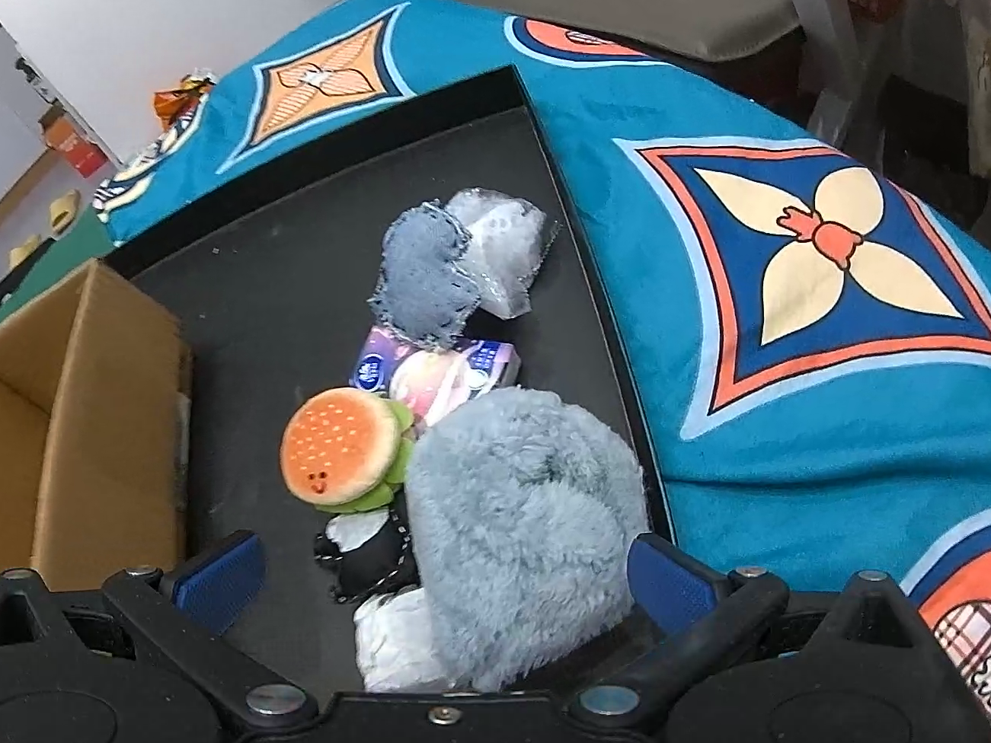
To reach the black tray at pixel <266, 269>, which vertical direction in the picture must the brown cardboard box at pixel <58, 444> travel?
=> up
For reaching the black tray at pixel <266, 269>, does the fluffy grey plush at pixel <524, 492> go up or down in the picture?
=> up
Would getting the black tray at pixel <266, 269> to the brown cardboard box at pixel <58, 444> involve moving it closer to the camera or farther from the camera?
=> closer
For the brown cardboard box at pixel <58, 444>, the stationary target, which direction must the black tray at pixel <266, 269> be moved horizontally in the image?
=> left
